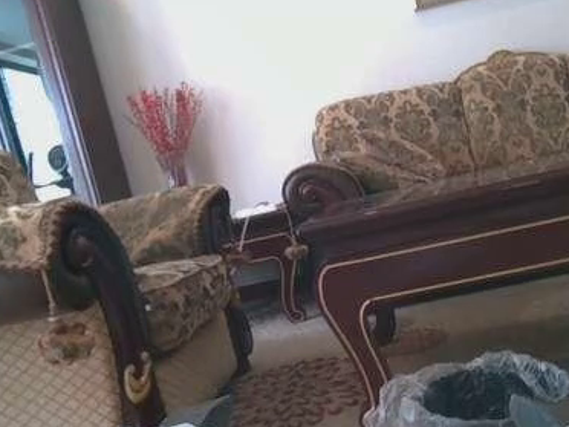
pixel [499, 366] vs pixel [45, 276], which is further away
pixel [45, 276]
In the actual world, pixel [404, 345] is how far from pixel [499, 366] in cm?
106 cm
Which is further into the scene, pixel [184, 132] or pixel [404, 345]?
pixel [184, 132]
Would you say pixel [268, 127] sits under 200 cm away from the camera?
no
In this photo, does pixel [259, 152] lie less than 200 cm from the point the shot was taken from?
no
What's the distance to pixel [534, 55] from the camera position in cm?
289 cm
